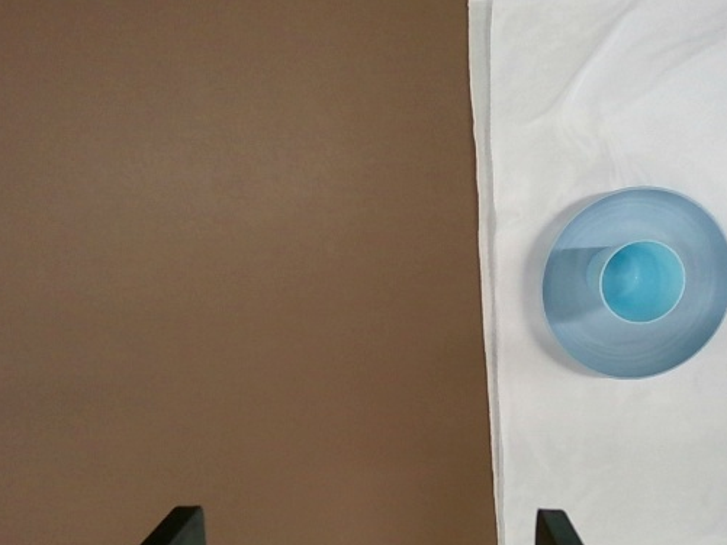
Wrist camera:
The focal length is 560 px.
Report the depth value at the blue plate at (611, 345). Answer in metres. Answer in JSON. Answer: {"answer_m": 0.605}
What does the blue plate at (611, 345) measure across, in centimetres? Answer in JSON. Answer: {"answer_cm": 20.0}
